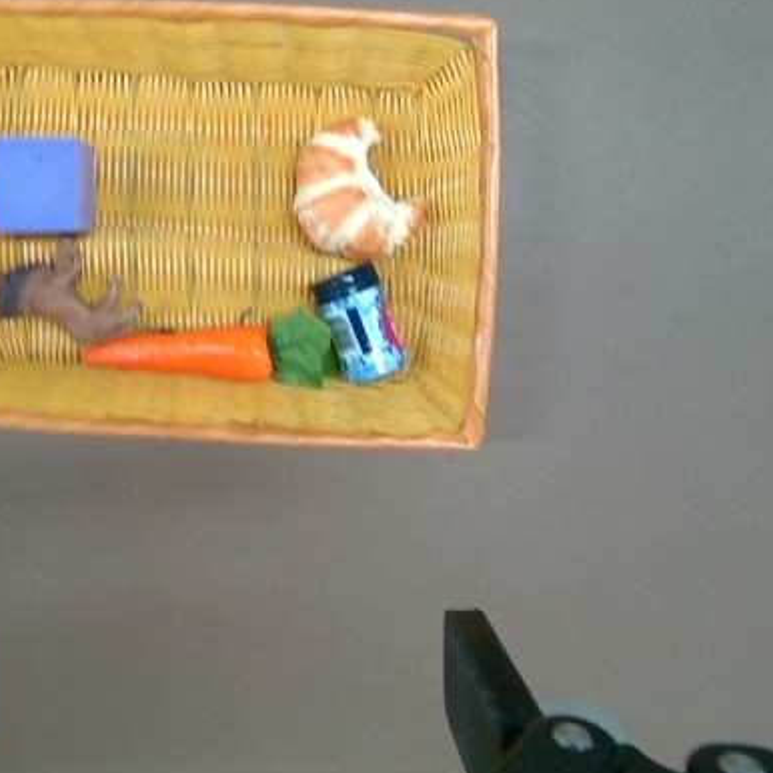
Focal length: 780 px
[request] Give me the in-plane correction for aiming the gripper at the small brown toy at (37, 289). Measure in centimeters. No need to be exact.
[reply] left 15 cm, then up 5 cm
[request] For the fingers to point straight at the small can at (353, 299), how much horizontal and vertical travel is needed? Measure in centimeters. No need to be exact.
[reply] right 7 cm, then up 5 cm
[request] Forward distance along the gripper's axis, fingertips to the carrot at (229, 349)? Measure in centimeters. No need to be exact.
[reply] around 39 cm
